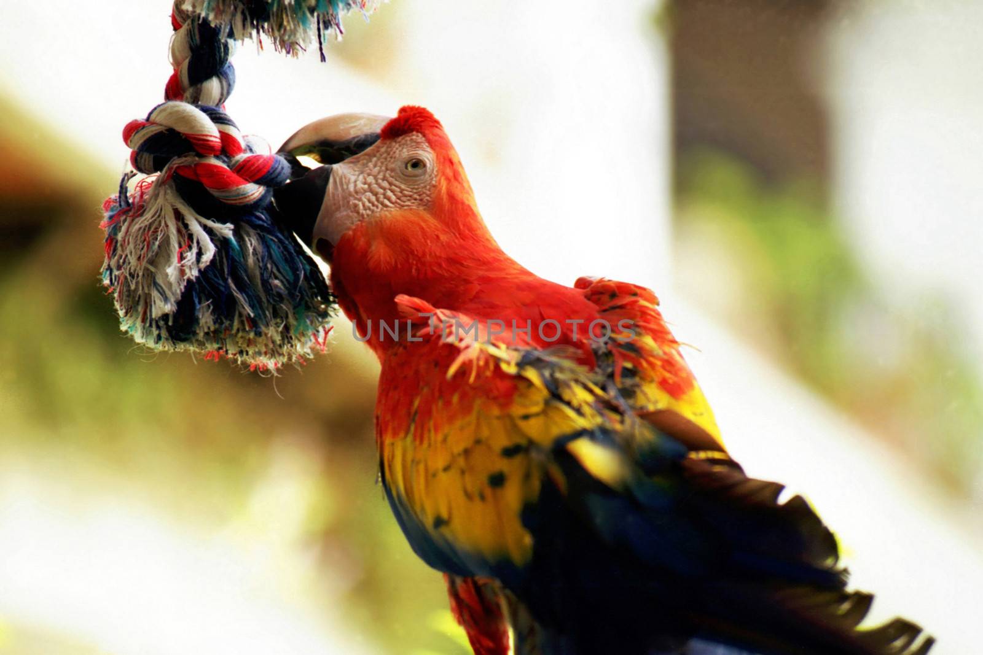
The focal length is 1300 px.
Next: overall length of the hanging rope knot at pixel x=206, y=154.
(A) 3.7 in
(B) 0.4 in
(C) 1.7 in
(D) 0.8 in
A
